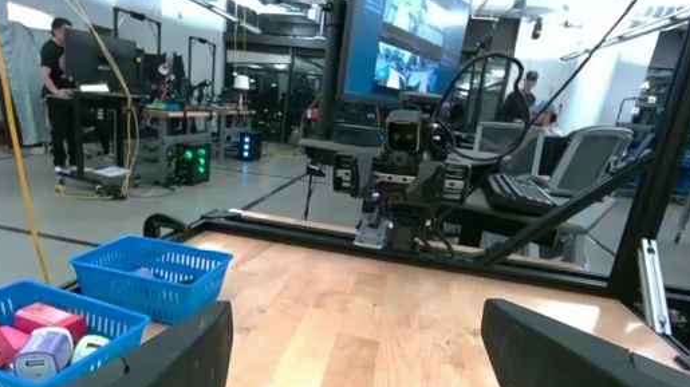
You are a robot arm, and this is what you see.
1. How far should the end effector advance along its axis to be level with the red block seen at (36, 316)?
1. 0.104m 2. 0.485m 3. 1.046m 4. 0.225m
4
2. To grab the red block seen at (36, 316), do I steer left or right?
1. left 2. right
1
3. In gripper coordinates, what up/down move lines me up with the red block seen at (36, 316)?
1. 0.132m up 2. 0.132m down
2
